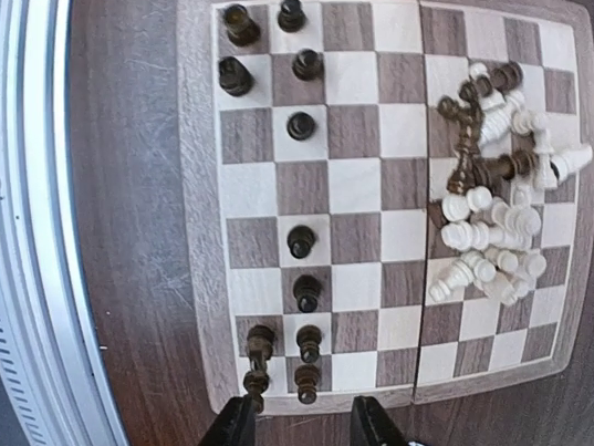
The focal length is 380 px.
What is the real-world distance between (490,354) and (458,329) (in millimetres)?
40

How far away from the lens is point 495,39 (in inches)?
7.57

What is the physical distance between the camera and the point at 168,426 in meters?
0.274

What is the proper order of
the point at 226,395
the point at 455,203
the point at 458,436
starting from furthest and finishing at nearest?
1. the point at 458,436
2. the point at 226,395
3. the point at 455,203

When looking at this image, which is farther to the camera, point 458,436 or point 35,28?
point 458,436

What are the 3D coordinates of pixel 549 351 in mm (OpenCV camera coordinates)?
(199, 102, 239)

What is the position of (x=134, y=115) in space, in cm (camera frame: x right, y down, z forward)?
(-10.7, -7.0, 22.3)

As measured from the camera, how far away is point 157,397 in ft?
0.876

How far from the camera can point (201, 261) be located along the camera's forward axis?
0.718ft

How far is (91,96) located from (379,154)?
0.634 feet

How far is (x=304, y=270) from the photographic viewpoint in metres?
0.220

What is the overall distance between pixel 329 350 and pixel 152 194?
6.03 inches

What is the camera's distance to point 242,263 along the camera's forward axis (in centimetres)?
21.9

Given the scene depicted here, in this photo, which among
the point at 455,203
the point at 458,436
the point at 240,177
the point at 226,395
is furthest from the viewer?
the point at 458,436

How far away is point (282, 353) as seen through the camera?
231 mm

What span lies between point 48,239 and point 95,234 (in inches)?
1.75

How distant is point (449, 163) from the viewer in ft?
0.681

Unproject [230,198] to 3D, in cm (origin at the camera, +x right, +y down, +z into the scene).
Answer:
(-3.8, -1.4, 21.1)

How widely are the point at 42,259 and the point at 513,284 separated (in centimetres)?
33.0

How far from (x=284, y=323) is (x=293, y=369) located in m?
0.035

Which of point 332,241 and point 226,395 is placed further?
point 226,395

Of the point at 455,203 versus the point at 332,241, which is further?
the point at 332,241

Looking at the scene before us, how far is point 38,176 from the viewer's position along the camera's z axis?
22.9 centimetres
